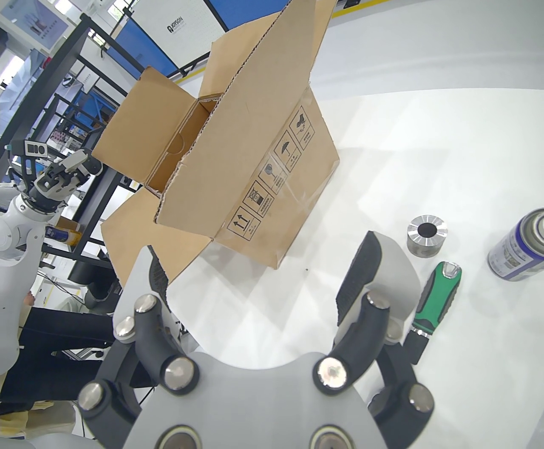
Can you tell how far pixel column 330, row 37 is from the camera? (Unit: mm) Answer in a sentence. The depth is 1721 millimeters.
Checking: how far is pixel column 388, row 58 from my camera right now? (Unit: mm) Tell me briefly. Maybe 1272 millimeters.
Can you tell me which is farther away, pixel column 183, row 249 or pixel column 304, row 236? Answer in a sentence. Pixel column 304, row 236 is more distant.
What is the range offset of pixel column 344, row 74 behind pixel column 453, row 141? (Unit: mm) Tell me briefly. 1162 millimeters behind.
What's the z-distance of pixel column 225, row 306 from the camera? (Unit: mm) Answer in a sentence. That's 406 millimeters.
